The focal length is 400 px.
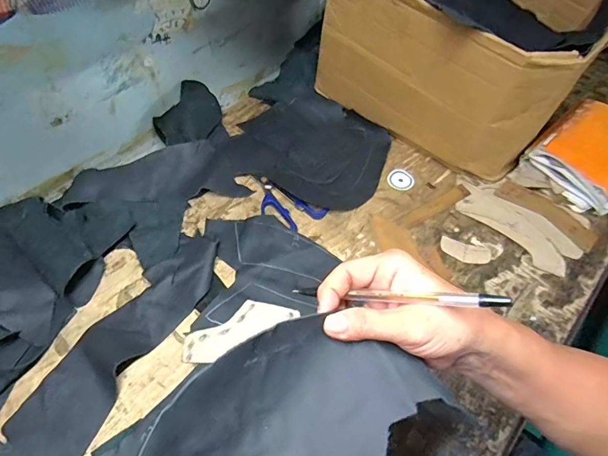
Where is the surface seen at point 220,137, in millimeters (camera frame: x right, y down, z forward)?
(-142, -153, 667)

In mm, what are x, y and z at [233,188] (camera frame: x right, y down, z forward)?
(-109, -61, 607)

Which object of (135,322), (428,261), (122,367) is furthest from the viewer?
(428,261)

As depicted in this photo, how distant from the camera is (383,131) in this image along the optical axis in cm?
65.2

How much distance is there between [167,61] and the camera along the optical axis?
58.8 centimetres

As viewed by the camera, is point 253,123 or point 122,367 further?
point 253,123

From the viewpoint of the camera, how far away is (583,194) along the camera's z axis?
1.882 ft

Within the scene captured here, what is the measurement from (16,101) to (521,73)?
593 millimetres

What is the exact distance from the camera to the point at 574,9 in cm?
67.9

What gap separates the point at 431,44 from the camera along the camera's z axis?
48.7cm

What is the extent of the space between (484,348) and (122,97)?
55.9 centimetres

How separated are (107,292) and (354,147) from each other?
1.393 ft

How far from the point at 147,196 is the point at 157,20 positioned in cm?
24.5

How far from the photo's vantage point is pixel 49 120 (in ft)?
1.684

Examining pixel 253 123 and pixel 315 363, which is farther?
pixel 253 123

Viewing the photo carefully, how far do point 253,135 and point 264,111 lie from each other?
70mm

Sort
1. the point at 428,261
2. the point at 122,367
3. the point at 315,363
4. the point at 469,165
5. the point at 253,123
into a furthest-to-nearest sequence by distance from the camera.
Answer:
the point at 253,123
the point at 469,165
the point at 428,261
the point at 122,367
the point at 315,363

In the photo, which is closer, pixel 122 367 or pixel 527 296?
pixel 122 367

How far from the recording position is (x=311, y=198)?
59.2cm

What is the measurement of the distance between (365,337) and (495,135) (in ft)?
1.305

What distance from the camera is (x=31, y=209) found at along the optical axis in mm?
505

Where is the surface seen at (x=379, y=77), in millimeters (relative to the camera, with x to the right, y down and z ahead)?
(110, -221, 581)

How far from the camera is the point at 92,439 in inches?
15.62
